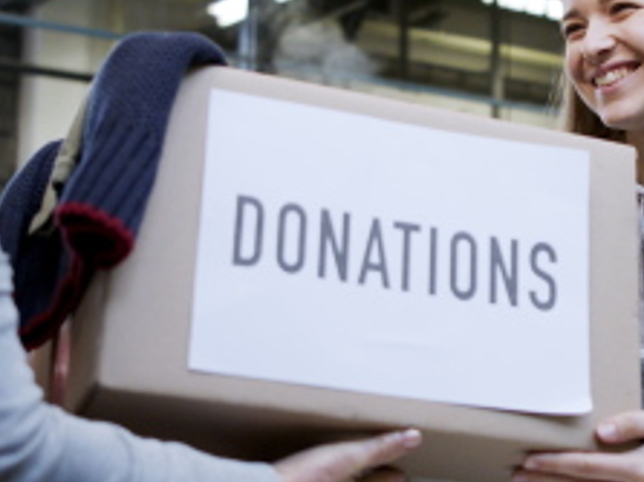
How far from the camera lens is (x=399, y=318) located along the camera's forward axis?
2.88ft

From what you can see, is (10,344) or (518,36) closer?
(10,344)

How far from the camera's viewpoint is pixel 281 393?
0.85 metres

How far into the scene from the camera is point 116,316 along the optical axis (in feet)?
2.78

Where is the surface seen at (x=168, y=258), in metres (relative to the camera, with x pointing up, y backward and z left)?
(-0.01, -0.86, 0.09)

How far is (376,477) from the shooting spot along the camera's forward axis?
0.92 meters

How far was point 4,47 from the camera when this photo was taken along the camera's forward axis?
24.6ft

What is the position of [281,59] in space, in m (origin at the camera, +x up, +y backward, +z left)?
(0.98, -7.99, 0.22)

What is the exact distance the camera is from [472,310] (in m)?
0.89

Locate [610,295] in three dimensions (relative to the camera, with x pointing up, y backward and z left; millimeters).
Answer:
(-36, -942, -187)

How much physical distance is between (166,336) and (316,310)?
9cm

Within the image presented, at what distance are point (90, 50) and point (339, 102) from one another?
693 cm

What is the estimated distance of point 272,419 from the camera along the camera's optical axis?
87 cm

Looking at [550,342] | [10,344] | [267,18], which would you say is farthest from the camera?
[267,18]

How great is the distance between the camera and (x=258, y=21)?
7.95 meters

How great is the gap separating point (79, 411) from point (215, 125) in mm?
185

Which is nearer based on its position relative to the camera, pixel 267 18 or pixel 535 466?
pixel 535 466

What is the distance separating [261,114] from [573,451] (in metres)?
0.29

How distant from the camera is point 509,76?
29.9 feet

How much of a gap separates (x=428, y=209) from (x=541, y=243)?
8cm

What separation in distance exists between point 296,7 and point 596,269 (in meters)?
7.23

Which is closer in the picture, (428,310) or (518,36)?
(428,310)

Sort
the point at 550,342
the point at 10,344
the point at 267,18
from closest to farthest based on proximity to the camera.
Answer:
the point at 10,344 → the point at 550,342 → the point at 267,18
